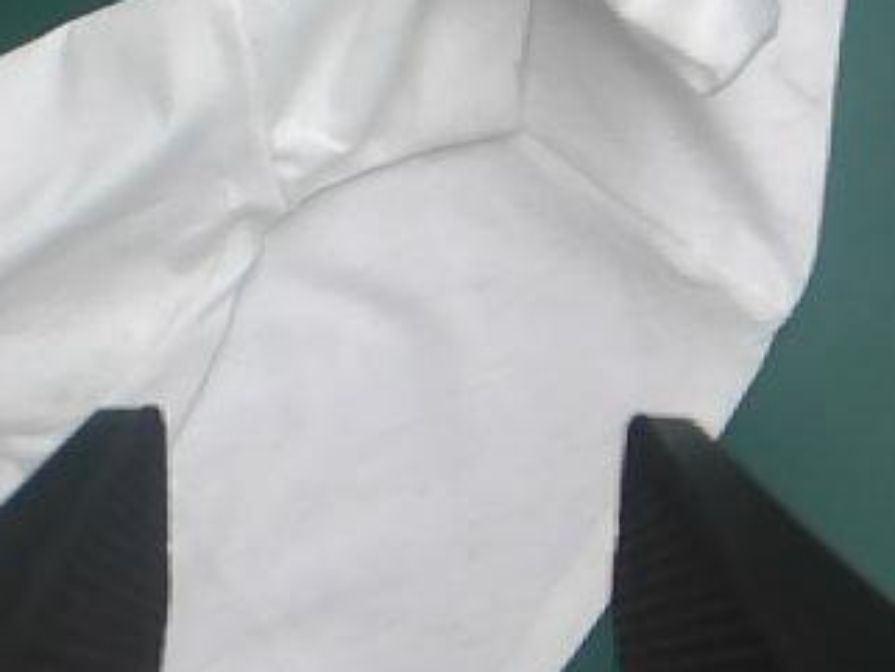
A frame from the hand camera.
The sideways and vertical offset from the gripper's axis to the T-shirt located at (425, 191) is 1 cm to the right and 5 cm down.
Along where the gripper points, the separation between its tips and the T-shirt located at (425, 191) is 19 cm.
